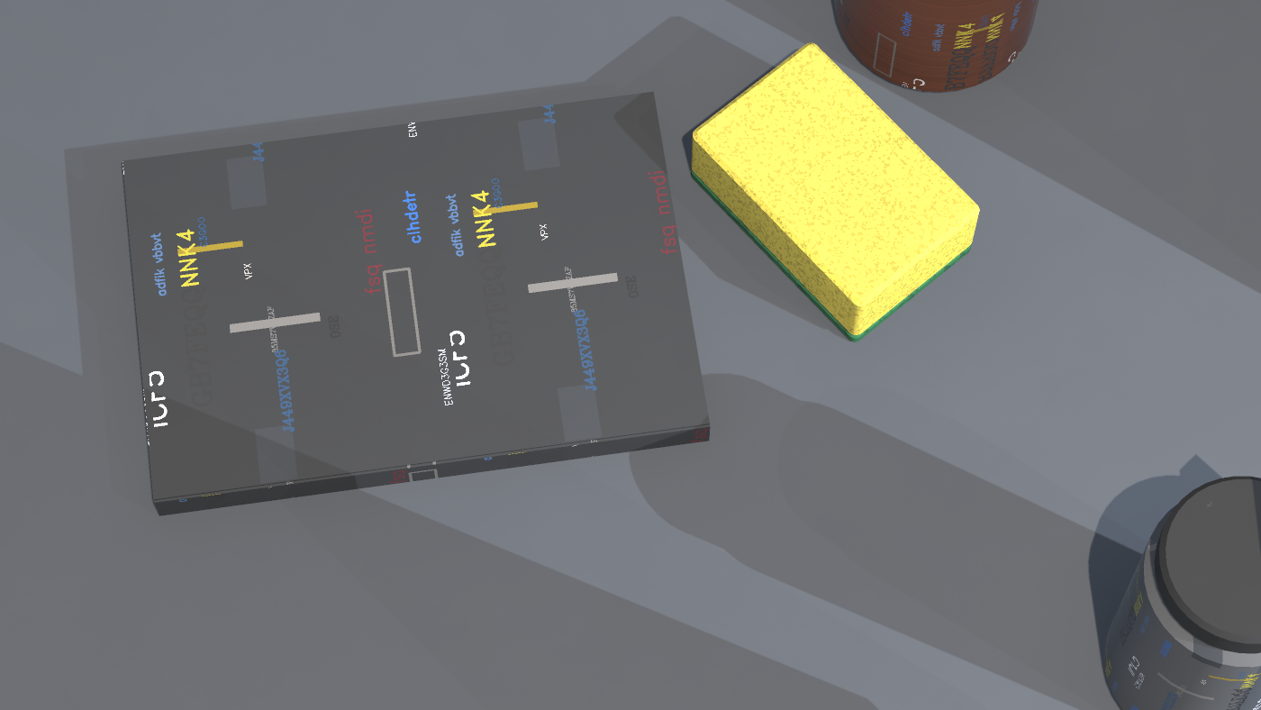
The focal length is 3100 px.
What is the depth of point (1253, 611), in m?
1.087
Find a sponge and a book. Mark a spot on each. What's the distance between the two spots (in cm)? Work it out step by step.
Sponge: at (833, 191), depth ≈ 125.1 cm
Book: at (410, 304), depth ≈ 125.6 cm
Difference in the image plane ≈ 17.7 cm
Depth difference = 125.6 − 125.1 = 0.5 cm
Total distance = √(difference in the image plane² + depth difference²) = √(17.7² + 0.5²) = 17.7 cm
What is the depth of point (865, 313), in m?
1.241
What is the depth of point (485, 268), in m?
1.262
